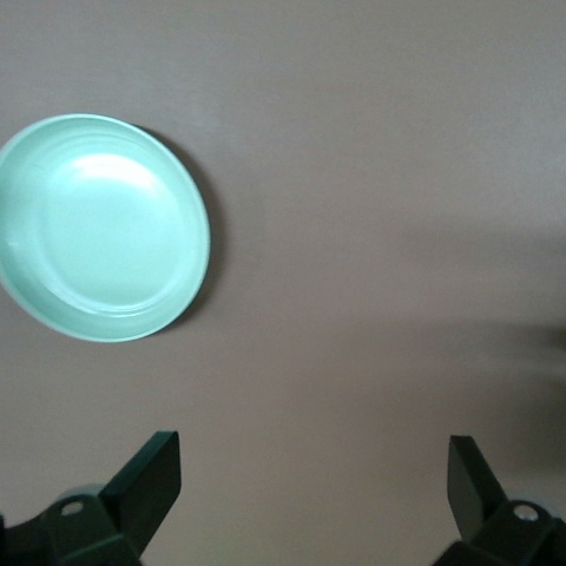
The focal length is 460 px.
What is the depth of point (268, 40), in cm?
37.9
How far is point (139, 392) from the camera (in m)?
0.455
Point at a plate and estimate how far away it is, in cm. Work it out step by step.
Position in the image: (94, 221)
Edges: (9, 141), (180, 313)
Apparent size = √((180 - 9)² + (313 - 141)²) = 243 px
Physical size ≈ 20.0 cm
Distance = focal length × physical size / apparent size = 460 × 20.0 / 243 = 37.9 cm
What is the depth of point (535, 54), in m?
0.379
